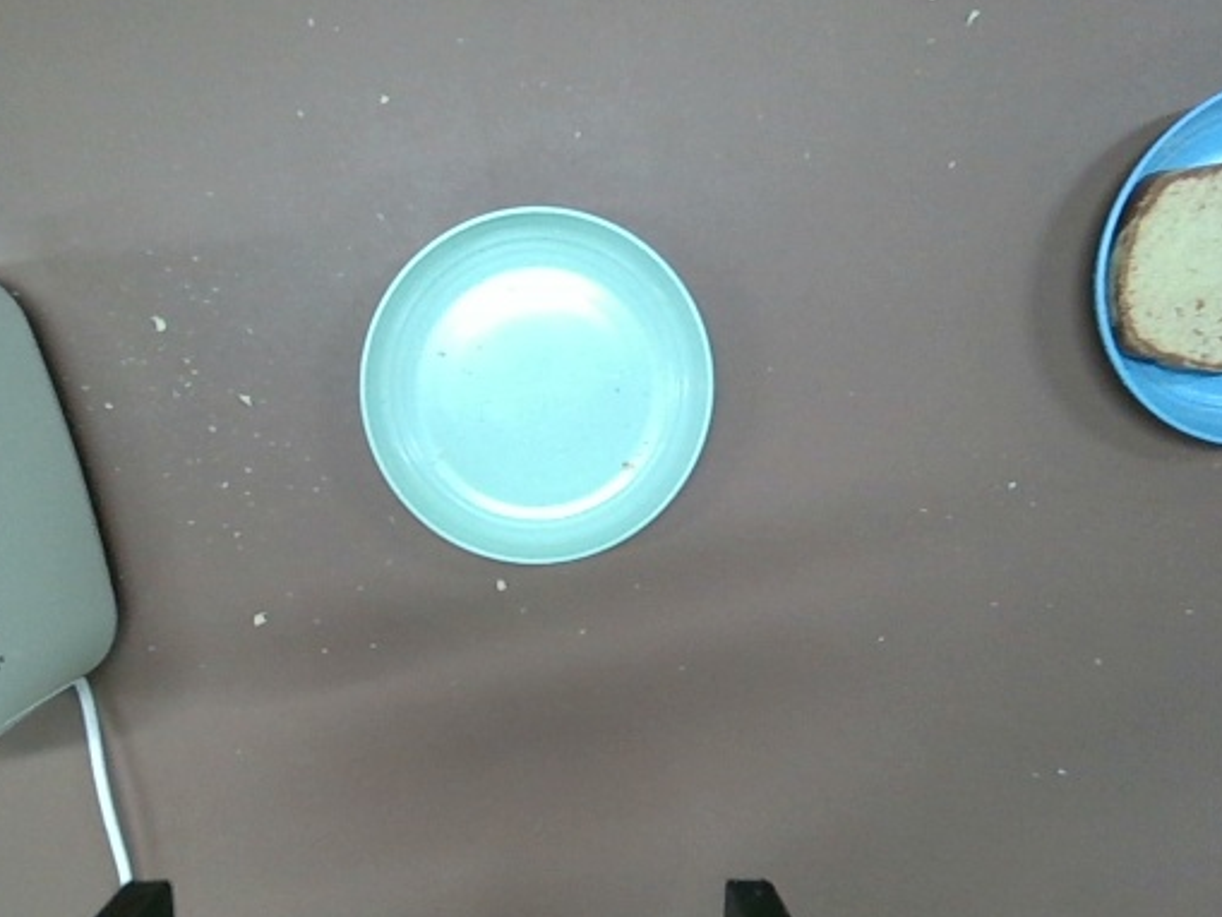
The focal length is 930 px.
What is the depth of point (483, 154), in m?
0.521
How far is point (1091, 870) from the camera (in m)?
0.605
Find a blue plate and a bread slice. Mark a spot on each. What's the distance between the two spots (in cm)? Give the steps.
Blue plate: pixel (538, 358), depth ≈ 53.8 cm
Bread slice: pixel (1194, 243), depth ≈ 49.9 cm
Difference across the image ≈ 35.8 cm
Depth difference = 53.8 − 49.9 = 3.9 cm
Straight-line distance = √(difference across the image² + depth difference²) = √(35.8² + 3.9²) = 36.0 cm
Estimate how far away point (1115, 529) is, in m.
0.559
